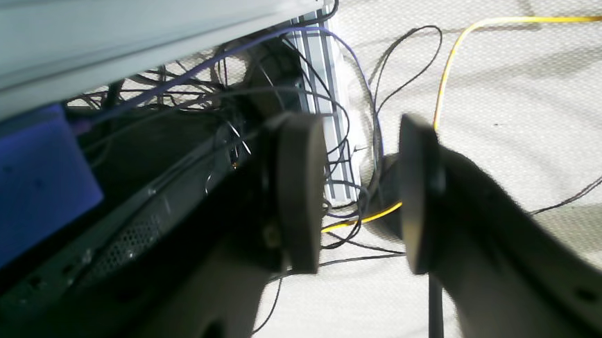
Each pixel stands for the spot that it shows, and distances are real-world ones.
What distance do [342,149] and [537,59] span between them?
14.02 inches

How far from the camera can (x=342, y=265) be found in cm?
85.6

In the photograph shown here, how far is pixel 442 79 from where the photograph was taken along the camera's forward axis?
0.614 metres

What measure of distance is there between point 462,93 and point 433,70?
64 millimetres

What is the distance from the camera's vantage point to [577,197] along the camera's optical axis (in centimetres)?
63.0

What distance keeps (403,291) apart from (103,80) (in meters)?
0.787

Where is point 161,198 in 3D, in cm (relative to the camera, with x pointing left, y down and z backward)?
(18.6, 4.0, -55.7)

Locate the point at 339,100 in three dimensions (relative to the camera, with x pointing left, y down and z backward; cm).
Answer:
(-6.9, -11.9, -65.5)

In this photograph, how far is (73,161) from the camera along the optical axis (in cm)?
17.0

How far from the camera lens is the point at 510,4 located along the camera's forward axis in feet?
1.745

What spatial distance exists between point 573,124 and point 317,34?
0.454m

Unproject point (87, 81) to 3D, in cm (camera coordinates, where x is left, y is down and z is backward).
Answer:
(9.6, -4.1, -19.1)

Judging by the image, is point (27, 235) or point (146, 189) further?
point (146, 189)

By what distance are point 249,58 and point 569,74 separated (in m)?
0.537

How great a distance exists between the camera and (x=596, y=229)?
645 millimetres

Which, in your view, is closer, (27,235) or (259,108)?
(27,235)

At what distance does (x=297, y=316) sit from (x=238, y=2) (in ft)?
2.728

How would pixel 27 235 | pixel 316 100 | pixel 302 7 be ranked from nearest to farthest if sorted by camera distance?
pixel 27 235 < pixel 302 7 < pixel 316 100

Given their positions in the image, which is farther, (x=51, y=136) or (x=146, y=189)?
(x=146, y=189)

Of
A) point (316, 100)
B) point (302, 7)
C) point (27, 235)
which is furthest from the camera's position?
point (316, 100)

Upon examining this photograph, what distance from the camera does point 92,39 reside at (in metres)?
0.194

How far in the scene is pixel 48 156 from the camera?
0.527ft

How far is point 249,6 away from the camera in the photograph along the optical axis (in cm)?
33.8
